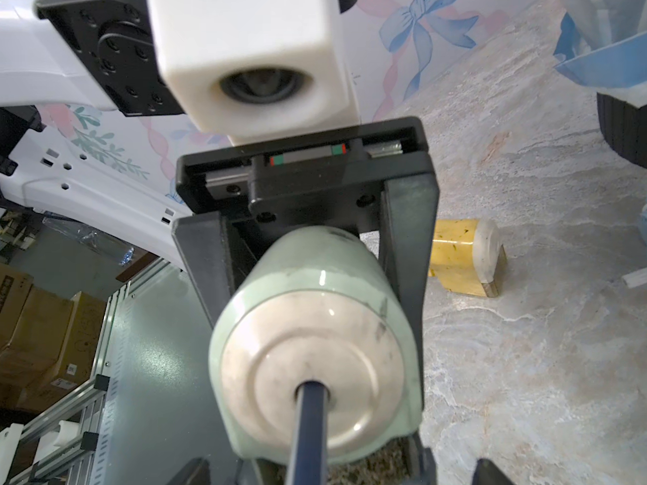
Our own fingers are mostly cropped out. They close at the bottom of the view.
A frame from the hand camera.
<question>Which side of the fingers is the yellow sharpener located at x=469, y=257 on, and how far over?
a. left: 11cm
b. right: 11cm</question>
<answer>b</answer>
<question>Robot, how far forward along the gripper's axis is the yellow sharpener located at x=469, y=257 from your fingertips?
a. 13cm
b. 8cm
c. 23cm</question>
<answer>c</answer>
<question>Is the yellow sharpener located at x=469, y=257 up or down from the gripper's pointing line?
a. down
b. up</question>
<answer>a</answer>
